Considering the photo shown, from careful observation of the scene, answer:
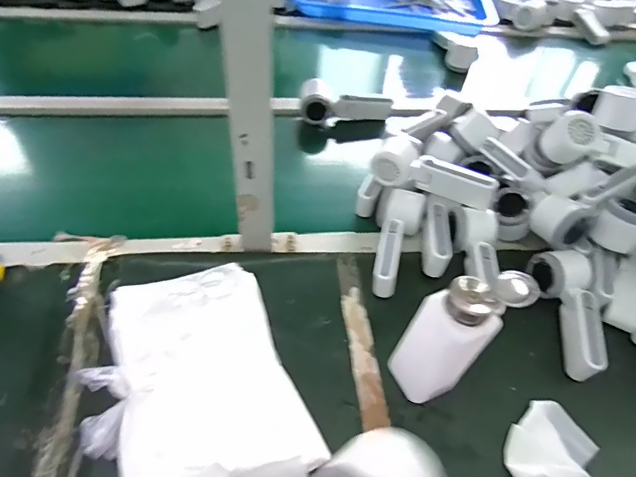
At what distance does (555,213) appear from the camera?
571mm

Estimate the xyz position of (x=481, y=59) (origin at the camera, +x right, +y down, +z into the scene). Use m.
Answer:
(0.405, -0.439, 1.162)

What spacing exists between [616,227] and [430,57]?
27.30 inches

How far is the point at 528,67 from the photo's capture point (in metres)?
1.13

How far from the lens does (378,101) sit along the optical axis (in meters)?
0.82

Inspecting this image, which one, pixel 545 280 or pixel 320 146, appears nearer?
pixel 545 280

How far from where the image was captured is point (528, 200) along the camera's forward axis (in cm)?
60.6

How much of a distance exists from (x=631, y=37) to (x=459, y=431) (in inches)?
46.94

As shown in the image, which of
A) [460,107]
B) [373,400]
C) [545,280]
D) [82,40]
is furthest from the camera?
[82,40]

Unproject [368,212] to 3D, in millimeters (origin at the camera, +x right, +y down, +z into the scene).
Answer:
(72, -35, 649)

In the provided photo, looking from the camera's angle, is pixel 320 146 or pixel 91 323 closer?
pixel 91 323

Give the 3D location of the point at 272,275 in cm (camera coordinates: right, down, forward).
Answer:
(-5.8, 4.8, 55.1)

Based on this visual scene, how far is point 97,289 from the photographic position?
529mm

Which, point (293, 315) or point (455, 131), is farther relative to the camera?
point (455, 131)

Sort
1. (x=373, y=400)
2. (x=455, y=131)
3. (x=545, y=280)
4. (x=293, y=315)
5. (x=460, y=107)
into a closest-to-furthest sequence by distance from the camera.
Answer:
(x=373, y=400) < (x=293, y=315) < (x=545, y=280) < (x=455, y=131) < (x=460, y=107)

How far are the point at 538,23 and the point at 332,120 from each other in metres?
0.66

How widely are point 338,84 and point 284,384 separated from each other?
944 millimetres

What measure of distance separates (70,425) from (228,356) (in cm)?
16.9

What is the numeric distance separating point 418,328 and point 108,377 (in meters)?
0.30

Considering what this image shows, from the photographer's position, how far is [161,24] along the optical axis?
112.4 cm

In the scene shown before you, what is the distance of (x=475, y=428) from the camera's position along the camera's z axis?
0.45m

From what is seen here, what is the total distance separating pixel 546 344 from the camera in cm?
53.9

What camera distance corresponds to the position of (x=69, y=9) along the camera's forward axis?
106.8 cm
